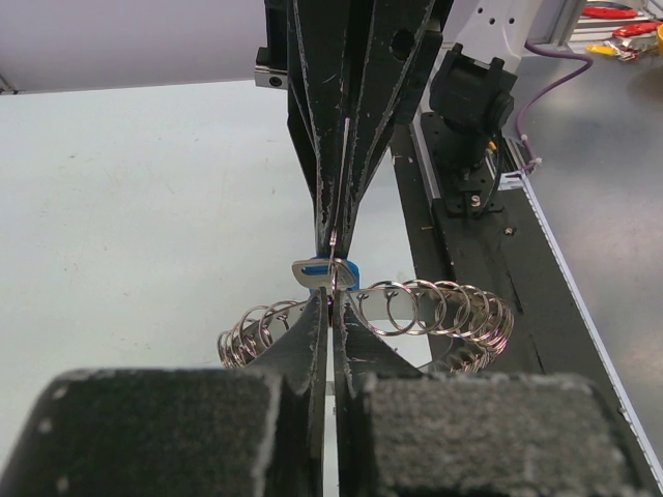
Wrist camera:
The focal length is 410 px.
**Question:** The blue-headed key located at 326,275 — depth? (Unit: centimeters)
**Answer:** About 16.8 cm.

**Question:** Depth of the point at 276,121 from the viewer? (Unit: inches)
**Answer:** About 24.7 in.

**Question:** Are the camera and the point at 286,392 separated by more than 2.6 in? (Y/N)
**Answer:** N.

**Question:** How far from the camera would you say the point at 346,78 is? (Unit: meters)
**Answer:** About 0.145 m.

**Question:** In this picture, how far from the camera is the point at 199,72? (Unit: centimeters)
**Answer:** About 75.0 cm.

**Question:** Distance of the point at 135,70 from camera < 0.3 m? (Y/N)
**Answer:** N.

